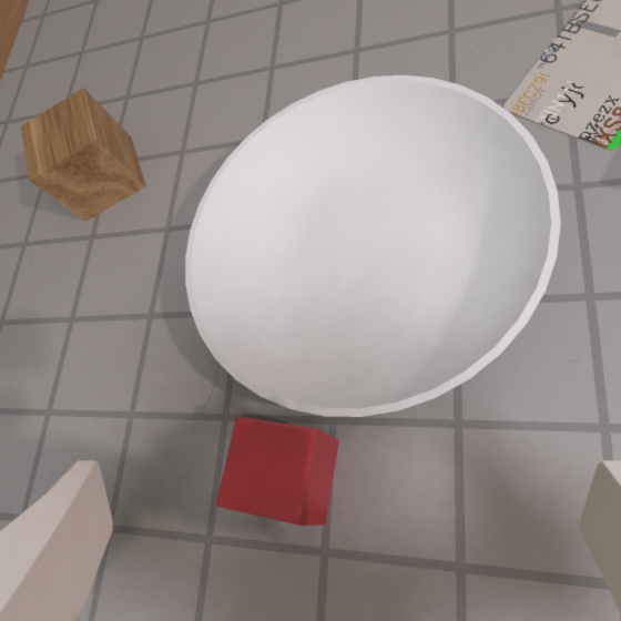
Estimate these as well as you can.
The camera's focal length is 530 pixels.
the point at x=338, y=125 depth value: 25.4 cm
the point at x=587, y=457 depth value: 18.8 cm
nearer item, the block @ x=278, y=471 vs the card @ x=578, y=79: the block
estimated 3D distance, the card @ x=578, y=79 to the block @ x=278, y=471: 21.5 cm
the point at x=506, y=476-the point at x=301, y=220 closer to camera: the point at x=506, y=476
the bowl @ x=373, y=245 camera distance: 24.1 cm
the point at x=301, y=220 → the bowl @ x=373, y=245 length: 4.0 cm
depth at the point at x=434, y=120: 23.7 cm
